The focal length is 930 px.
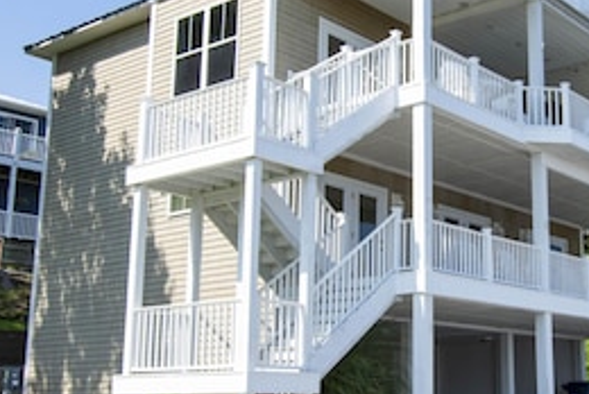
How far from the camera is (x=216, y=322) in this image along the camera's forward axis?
13242 mm

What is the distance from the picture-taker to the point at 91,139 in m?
21.1

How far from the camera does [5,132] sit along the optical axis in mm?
37435

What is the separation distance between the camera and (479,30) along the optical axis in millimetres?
19570

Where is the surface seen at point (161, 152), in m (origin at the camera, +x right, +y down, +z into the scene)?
(-1.95, -0.67, 14.55)

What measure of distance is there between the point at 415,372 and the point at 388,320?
7.44ft

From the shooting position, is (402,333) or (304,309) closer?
(304,309)

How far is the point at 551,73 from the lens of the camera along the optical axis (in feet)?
74.5

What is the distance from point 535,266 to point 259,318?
6.14m

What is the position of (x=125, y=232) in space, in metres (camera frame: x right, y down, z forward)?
(-3.32, 0.71, 19.47)

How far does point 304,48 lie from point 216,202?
3869mm

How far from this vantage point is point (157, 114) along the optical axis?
1481 centimetres

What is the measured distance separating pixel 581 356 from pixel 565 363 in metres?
0.47

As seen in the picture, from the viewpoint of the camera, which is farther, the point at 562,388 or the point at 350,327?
the point at 562,388

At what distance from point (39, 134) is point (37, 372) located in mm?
22537

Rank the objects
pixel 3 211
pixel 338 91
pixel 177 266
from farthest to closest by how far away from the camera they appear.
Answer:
pixel 3 211
pixel 177 266
pixel 338 91

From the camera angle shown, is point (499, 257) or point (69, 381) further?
point (69, 381)

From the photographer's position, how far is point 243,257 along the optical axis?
41.2 feet

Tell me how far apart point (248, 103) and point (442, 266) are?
4082 millimetres

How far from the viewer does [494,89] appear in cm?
1657

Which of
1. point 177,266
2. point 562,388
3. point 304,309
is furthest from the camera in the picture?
point 562,388

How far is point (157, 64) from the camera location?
19.2 meters

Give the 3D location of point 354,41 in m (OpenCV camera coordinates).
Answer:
(1.19, -3.04, 18.24)
